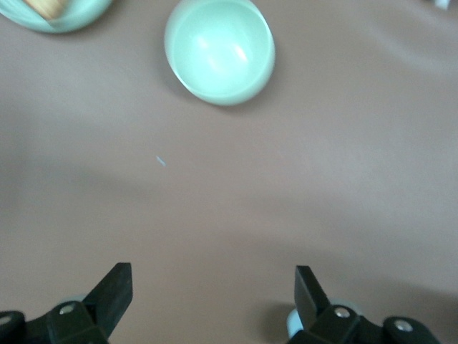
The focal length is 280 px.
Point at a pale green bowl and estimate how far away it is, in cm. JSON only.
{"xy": [218, 41], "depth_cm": 39.2}
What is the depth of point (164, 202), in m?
0.426
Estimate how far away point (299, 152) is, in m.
0.429
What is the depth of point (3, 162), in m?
0.406
